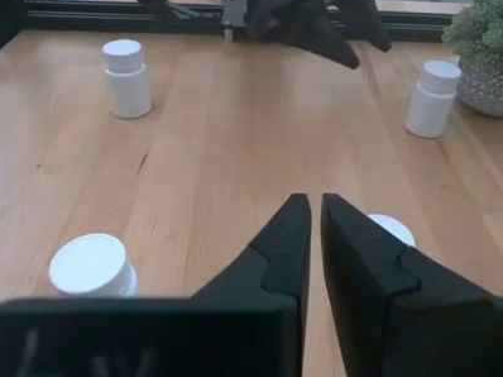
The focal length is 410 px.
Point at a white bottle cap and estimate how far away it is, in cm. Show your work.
Location: (121, 49)
Edge pixels: (105, 59), (141, 53)
Span in pixels = √((141 − 105)² + (59 − 53)²) = 36 px
True span ≈ 3.3 cm
Distance = focal length × true span ÷ span in pixels = 410 × 3.3 ÷ 36 = 37.6 cm
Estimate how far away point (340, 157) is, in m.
0.390
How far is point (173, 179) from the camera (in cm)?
35.2
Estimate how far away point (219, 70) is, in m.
0.515
